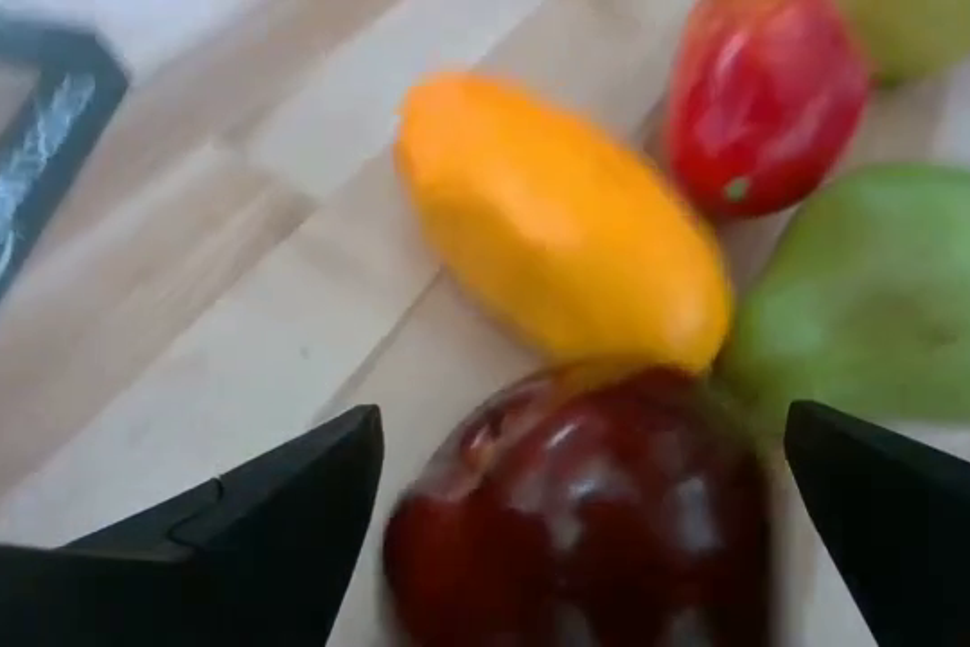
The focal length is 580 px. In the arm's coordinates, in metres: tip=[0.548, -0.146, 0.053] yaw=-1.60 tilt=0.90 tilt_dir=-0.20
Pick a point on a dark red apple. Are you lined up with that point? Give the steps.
Dark red apple: at (581, 523)
Going straight down, the gripper lands at: (585, 430)
Offset right in the image ≈ -0.006 m
Offset up in the image ≈ -0.020 m
Image right, in the arm's axes = (cos(yaw), sin(yaw)) = (cos(-1.60), sin(-1.60)) = (-0.029, -1.000)
Image up, in the arm's axes = (-sin(yaw), cos(yaw)) = (1.000, -0.029)
Move = offset right × image right + offset up × image up = -0.006 × (-0.029, -1.000) + (-0.020) × (1.000, -0.029) = (-0.020, 0.007) m
Target = tip + move = (0.548, -0.146) + (-0.020, 0.007) = (0.528, -0.139) m
Distance to move = √((-0.020)² + 0.007²) = 0.021 m
Lined up (within 0.02 m)? 0.021 ≥ 0.02, so no
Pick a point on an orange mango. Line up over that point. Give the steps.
Orange mango: at (554, 216)
Going straight down, the gripper lands at: (585, 430)
Offset right in the image ≈ -0.006 m
Offset up in the image ≈ 0.053 m
Image right, in the arm's axes = (cos(yaw), sin(yaw)) = (cos(-1.60), sin(-1.60)) = (-0.029, -1.000)
Image up, in the arm's axes = (-sin(yaw), cos(yaw)) = (1.000, -0.029)
Move = offset right × image right + offset up × image up = -0.006 × (-0.029, -1.000) + 0.053 × (1.000, -0.029) = (0.053, 0.004) m
Target = tip + move = (0.548, -0.146) + (0.053, 0.004) = (0.601, -0.142) m
Distance to move = √(0.053² + 0.004²) = 0.053 m
Already lined up (within 0.02 m)? 0.053 ≥ 0.02, so no
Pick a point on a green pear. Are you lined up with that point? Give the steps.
Green pear: at (913, 290)
Going straight down, the gripper lands at: (585, 430)
Offset right in the image ≈ 0.075 m
Offset up in the image ≈ 0.034 m
Image right, in the arm's axes = (cos(yaw), sin(yaw)) = (cos(-1.60), sin(-1.60)) = (-0.029, -1.000)
Image up, in the arm's axes = (-sin(yaw), cos(yaw)) = (1.000, -0.029)
Move = offset right × image right + offset up × image up = 0.075 × (-0.029, -1.000) + 0.034 × (1.000, -0.029) = (0.032, -0.076) m
Target = tip + move = (0.548, -0.146) + (0.032, -0.076) = (0.580, -0.222) m
Distance to move = √(0.032² + (-0.076)²) = 0.082 m
Lined up (within 0.02 m)? 0.082 ≥ 0.02, so no
